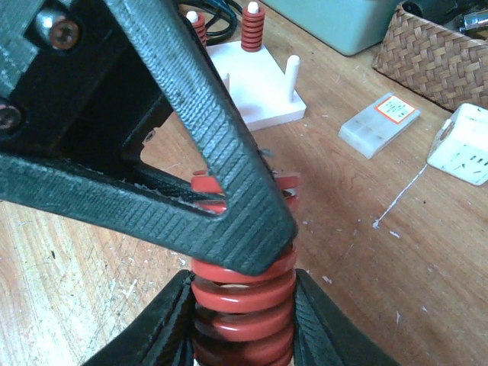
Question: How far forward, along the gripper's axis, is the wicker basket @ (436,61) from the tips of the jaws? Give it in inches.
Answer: 12 inches.

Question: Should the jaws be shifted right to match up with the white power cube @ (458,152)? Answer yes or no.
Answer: Yes.

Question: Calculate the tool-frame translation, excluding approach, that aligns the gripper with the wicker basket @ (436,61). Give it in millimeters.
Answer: Right by 228 millimeters, up by 43 millimeters.

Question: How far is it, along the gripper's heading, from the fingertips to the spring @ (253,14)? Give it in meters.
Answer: 0.36 meters.

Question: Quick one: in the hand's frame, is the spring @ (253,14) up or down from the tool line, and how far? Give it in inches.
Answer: Up by 4 inches.

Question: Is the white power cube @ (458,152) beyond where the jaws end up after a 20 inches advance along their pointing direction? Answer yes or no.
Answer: No.

